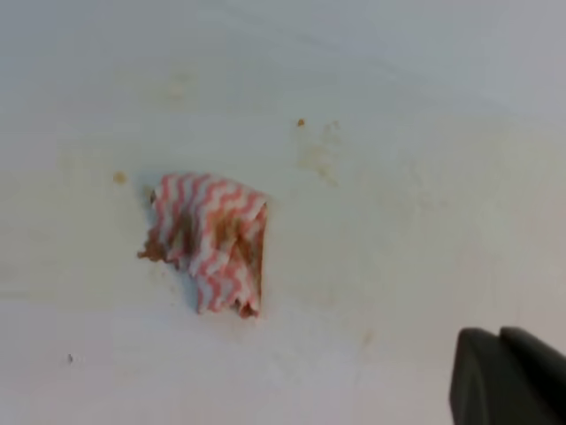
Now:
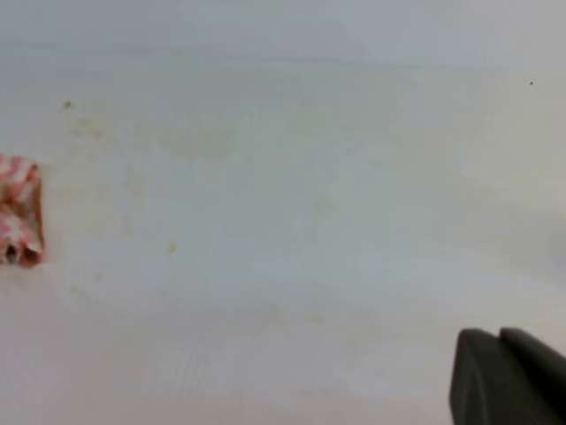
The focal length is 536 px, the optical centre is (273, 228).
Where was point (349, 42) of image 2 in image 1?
out of view
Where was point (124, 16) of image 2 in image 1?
[375, 26]
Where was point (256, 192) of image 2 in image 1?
[458, 293]
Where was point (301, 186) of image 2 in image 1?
[505, 299]
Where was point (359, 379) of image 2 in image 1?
out of view
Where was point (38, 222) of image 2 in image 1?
[259, 272]
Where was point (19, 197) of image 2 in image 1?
[247, 235]
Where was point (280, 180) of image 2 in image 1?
[486, 284]
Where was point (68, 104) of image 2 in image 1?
[301, 122]
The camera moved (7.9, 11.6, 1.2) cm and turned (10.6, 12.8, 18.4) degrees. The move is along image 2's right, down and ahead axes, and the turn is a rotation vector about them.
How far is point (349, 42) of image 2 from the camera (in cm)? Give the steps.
Match in image 1: out of view, so can't triangulate
Depth by eye ~ 56.3 cm
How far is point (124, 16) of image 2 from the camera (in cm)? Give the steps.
Match in image 1: (375, 26)
Lens distortion: small
With the camera's turn undone = (375, 26) rotated by (-10.6, -12.8, -18.4) degrees = (204, 131)
Shift in y = 131 - 16 = 115 px
Pixels from centre = 131 - 228 = -97 px
Depth = (focal length * move down - pixels from centre * move ahead) / shift = (536 * 11.6 - (-97) * 1.2) / 115 = (6217.6 - (-116.4)) / 115 = 6334 / 115 = 55.1 cm
